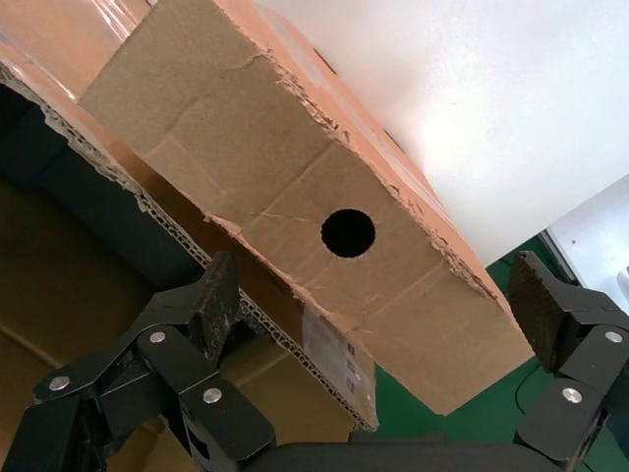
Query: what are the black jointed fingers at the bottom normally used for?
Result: gripping and picking things up
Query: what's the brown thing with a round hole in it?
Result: it's a piece of cardboard, looks like part of a box or a flap.
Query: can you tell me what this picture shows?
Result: a black two-fingered gripper is over some brown cardboard with a round hole in it, next to an open cardboard box, with a white surface and a green floor around them.
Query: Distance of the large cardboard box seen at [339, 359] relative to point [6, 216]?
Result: 359 mm.
